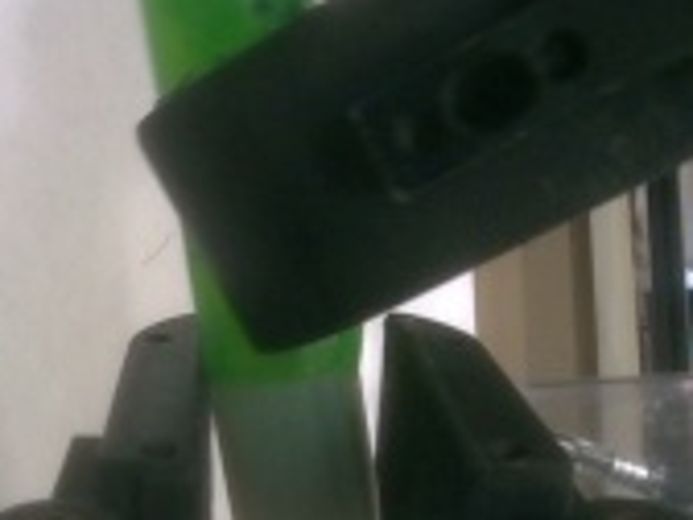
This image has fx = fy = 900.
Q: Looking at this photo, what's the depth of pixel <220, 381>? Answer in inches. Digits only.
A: 3.4
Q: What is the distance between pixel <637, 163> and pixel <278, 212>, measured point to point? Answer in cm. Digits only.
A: 2.6
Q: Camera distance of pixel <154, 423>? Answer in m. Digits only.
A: 0.077
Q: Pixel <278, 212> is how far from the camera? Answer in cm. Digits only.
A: 7.1
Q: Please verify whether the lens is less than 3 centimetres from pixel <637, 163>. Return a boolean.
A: false
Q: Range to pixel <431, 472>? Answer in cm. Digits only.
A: 8.1
